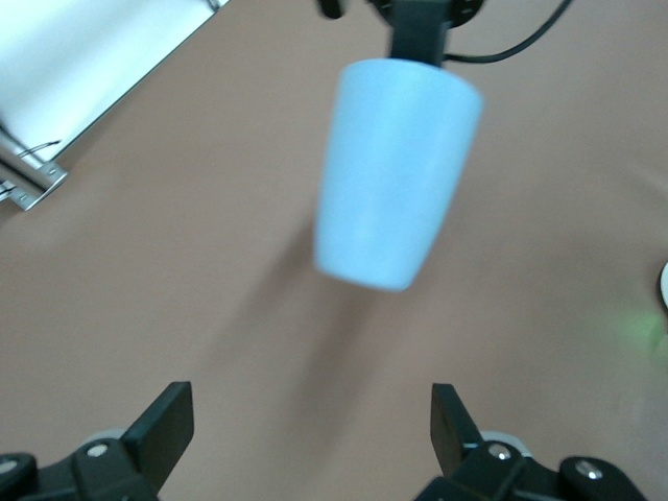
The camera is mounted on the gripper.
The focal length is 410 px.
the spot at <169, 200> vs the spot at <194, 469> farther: The spot at <169, 200>.
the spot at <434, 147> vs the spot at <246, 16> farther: The spot at <246, 16>.
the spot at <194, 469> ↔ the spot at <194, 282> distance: 26.3 centimetres.
